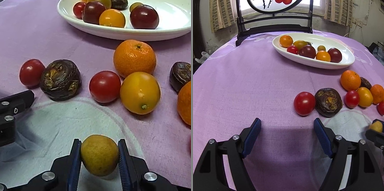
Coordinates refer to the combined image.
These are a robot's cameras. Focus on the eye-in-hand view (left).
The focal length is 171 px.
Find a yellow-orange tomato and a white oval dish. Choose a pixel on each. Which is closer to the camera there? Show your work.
Yellow-orange tomato: at (139, 93), depth ≈ 13.4 cm
White oval dish: at (176, 4), depth ≈ 28.1 cm
Depths: 13.4 < 28.1
Answer: yellow-orange tomato
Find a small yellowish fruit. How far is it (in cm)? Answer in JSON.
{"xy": [99, 155], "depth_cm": 10.1}
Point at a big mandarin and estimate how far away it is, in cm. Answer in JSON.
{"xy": [134, 58], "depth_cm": 15.7}
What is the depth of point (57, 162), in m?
0.091
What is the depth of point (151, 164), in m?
0.128
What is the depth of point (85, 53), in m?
0.215
